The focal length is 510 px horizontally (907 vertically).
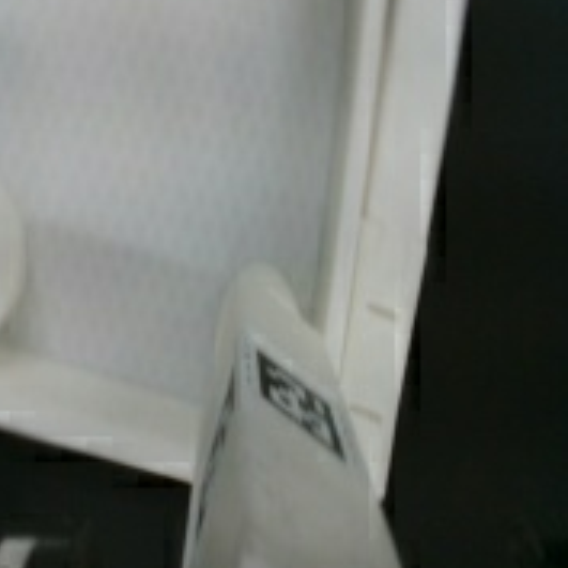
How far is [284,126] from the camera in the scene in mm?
185

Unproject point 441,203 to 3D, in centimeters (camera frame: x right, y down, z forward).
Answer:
(6.0, -1.7, 19.5)

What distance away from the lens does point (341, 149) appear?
0.17 meters

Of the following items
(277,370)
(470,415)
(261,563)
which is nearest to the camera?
(261,563)

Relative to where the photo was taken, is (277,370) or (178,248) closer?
(277,370)

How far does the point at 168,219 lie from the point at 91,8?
4.8 centimetres

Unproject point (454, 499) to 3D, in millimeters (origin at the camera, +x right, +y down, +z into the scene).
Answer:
(70, 50, 211)

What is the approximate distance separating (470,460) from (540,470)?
3.0cm

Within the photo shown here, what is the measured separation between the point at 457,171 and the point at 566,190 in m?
0.04

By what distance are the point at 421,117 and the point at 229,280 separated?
7.6 centimetres

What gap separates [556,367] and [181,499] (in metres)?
0.15

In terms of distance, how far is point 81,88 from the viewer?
17.9 centimetres

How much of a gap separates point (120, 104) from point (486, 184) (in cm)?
13.7

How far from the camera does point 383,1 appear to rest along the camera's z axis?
0.16 meters

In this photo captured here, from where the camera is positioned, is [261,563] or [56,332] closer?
[261,563]

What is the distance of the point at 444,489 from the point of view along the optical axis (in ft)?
0.69

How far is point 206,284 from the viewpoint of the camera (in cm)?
19.0

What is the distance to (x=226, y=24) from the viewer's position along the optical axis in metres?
0.18

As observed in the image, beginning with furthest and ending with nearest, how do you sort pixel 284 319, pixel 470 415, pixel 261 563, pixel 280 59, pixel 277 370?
pixel 470 415 → pixel 280 59 → pixel 284 319 → pixel 277 370 → pixel 261 563

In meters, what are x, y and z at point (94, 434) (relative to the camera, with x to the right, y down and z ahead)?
(-0.064, 0.029, 0.169)

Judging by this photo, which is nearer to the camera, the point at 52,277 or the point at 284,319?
the point at 284,319

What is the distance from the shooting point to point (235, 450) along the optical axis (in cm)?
8.7

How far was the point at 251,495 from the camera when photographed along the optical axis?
0.08m
